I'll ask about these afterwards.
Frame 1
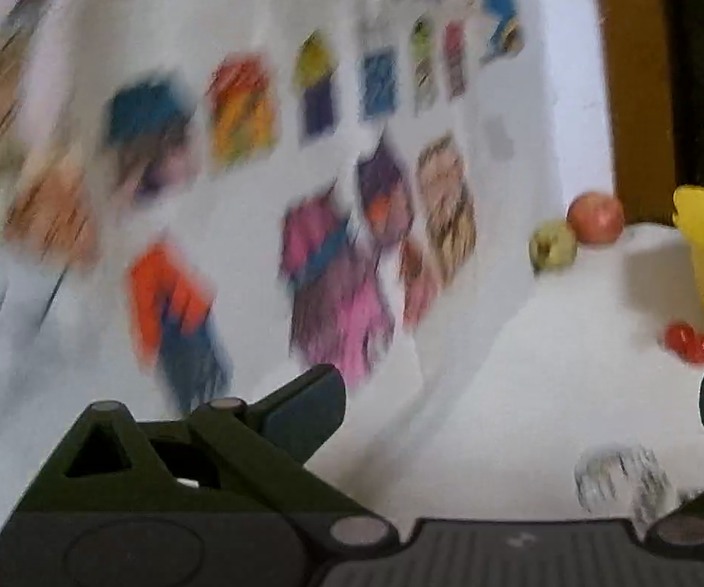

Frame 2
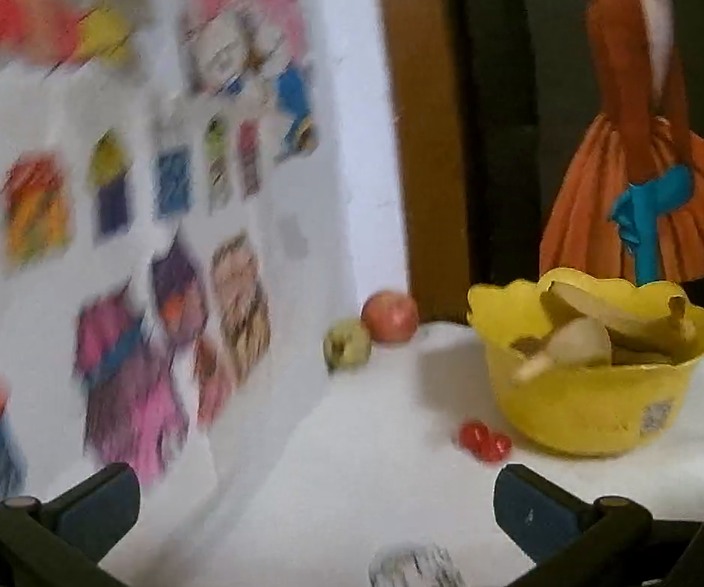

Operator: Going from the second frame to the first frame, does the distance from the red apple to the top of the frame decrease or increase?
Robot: decrease
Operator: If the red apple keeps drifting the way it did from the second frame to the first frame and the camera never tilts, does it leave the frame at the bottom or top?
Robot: top
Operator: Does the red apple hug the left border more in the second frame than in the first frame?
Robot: yes
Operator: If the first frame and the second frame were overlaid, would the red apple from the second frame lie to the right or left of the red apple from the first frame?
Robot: left
